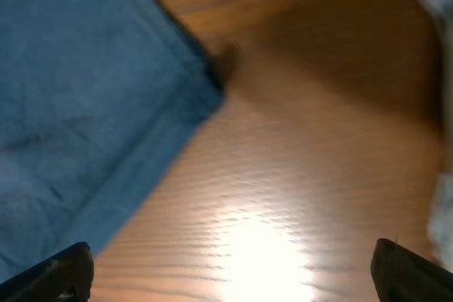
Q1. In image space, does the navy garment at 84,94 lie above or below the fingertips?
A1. above

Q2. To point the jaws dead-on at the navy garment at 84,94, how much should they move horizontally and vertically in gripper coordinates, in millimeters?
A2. left 107, then up 27

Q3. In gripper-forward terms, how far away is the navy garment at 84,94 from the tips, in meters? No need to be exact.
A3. 0.14

